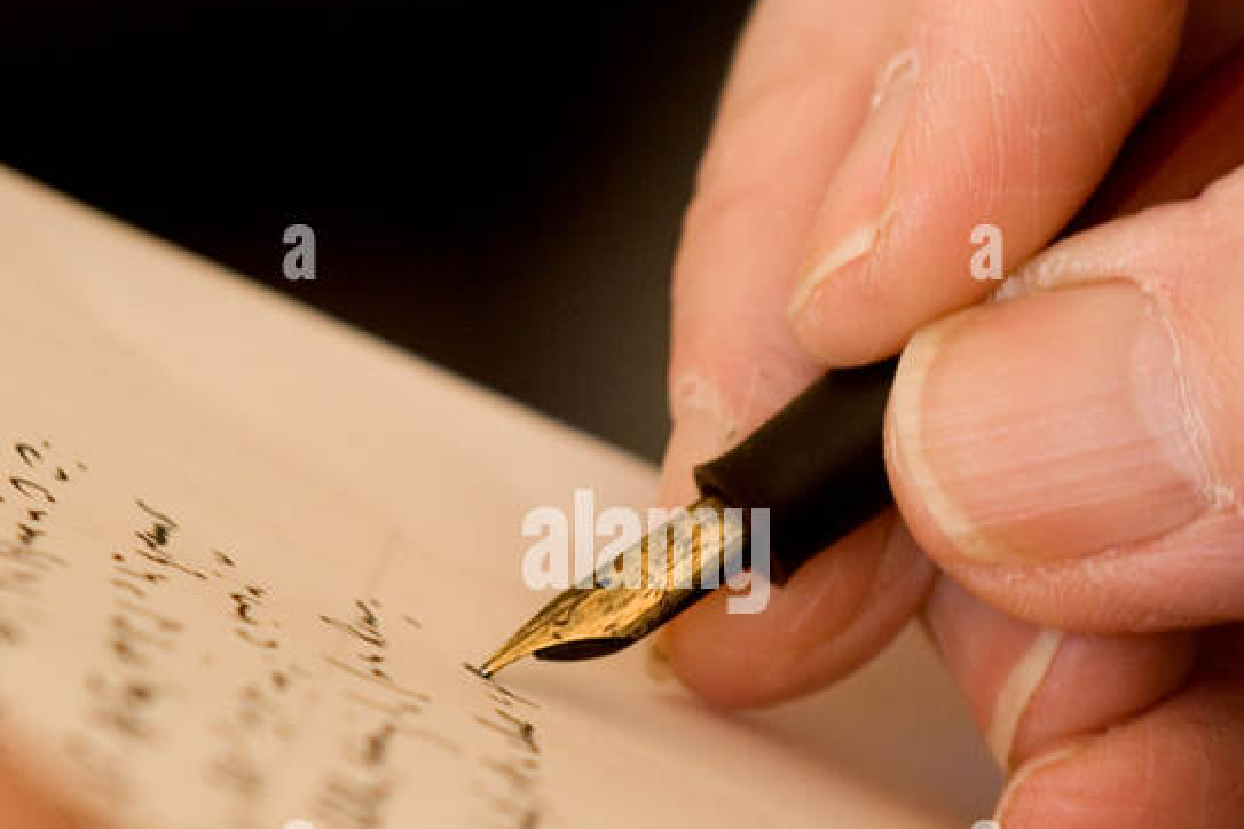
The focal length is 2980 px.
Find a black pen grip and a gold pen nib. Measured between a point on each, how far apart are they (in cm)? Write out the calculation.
Black pen grip: pixel (812, 466), depth ≈ 16.4 cm
Gold pen nib: pixel (628, 589), depth ≈ 15.9 cm
Offset across the image ≈ 1.2 cm
Depth offset = 16.4 - 15.9 = 0.5 cm
Total distance = √(offset across the image² + depth offset²) = √(1.2² + 0.5²) = 1.3 cm
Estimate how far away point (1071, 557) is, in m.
0.16
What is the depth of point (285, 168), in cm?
21.6
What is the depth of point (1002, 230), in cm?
16.5
